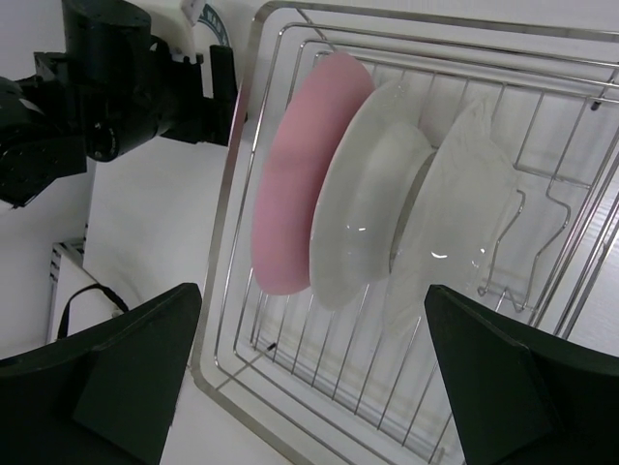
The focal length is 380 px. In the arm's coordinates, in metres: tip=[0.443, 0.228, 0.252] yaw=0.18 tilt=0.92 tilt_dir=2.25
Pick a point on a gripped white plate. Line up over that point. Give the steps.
Gripped white plate: pixel (381, 154)
Going straight down, the gripper lands at: (454, 239)
Gap right in the image ≈ -0.014 m
Gap up in the image ≈ 0.066 m
Image right, in the arm's axes = (cos(yaw), sin(yaw)) = (cos(0.18), sin(0.18)) = (0.984, 0.179)
Image up, in the arm's axes = (-sin(yaw), cos(yaw)) = (-0.179, 0.984)
Move = gap right · image right + gap up · image up = -0.014 · (0.984, 0.179) + 0.066 · (-0.179, 0.984) = (-0.026, 0.062) m
Target = tip + move = (0.443, 0.228) + (-0.026, 0.062) = (0.417, 0.290) m
Distance to move = √((-0.026)² + 0.062²) = 0.067 m
Lined up to begin with (within 0.02 m)? 0.067 ≥ 0.02, so no
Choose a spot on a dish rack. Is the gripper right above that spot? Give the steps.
Dish rack: pixel (334, 389)
Going straight down, the gripper lands at: (454, 239)
Gap right in the image ≈ -0.137 m
Gap up in the image ≈ -0.189 m
Image right, in the arm's axes = (cos(yaw), sin(yaw)) = (cos(0.18), sin(0.18)) = (0.984, 0.179)
Image up, in the arm's axes = (-sin(yaw), cos(yaw)) = (-0.179, 0.984)
Move = gap right · image right + gap up · image up = -0.137 · (0.984, 0.179) + (-0.189) · (-0.179, 0.984) = (-0.101, -0.210) m
Target = tip + move = (0.443, 0.228) + (-0.101, -0.210) = (0.342, 0.018) m
Distance to move = √((-0.101)² + (-0.210)²) = 0.233 m
Lined up (within 0.02 m)? 0.233 ≥ 0.02, so no
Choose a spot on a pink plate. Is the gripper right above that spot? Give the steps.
Pink plate: pixel (321, 110)
Going straight down, the gripper lands at: (454, 239)
Gap right in the image ≈ -0.042 m
Gap up in the image ≈ 0.090 m
Image right, in the arm's axes = (cos(yaw), sin(yaw)) = (cos(0.18), sin(0.18)) = (0.984, 0.179)
Image up, in the arm's axes = (-sin(yaw), cos(yaw)) = (-0.179, 0.984)
Move = gap right · image right + gap up · image up = -0.042 · (0.984, 0.179) + 0.090 · (-0.179, 0.984) = (-0.057, 0.081) m
Target = tip + move = (0.443, 0.228) + (-0.057, 0.081) = (0.386, 0.309) m
Distance to move = √((-0.057)² + 0.081²) = 0.099 m
Lined up (within 0.02 m)? 0.099 ≥ 0.02, so no
